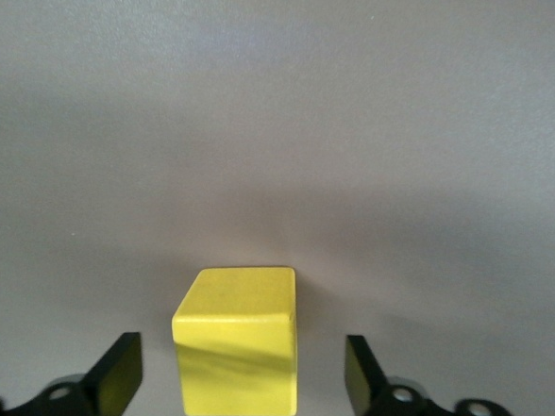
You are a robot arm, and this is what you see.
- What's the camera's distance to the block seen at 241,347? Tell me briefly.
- About 143 millimetres from the camera.
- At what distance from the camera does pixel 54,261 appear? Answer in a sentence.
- It's 192 millimetres away.
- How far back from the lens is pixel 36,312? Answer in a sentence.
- Its depth is about 201 millimetres.
